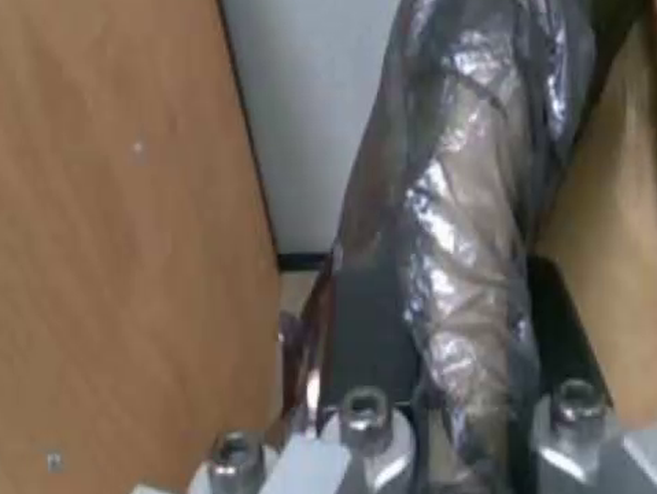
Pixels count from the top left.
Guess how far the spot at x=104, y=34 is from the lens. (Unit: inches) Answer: That's 12.9 in.
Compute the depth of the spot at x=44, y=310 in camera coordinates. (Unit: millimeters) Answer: 275 mm.
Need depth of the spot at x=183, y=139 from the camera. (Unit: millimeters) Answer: Close to 420 mm.
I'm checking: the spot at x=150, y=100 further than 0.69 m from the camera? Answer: No.
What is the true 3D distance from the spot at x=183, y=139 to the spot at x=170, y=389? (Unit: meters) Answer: My estimate is 0.113 m.
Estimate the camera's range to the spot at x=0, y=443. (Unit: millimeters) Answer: It's about 246 mm away.
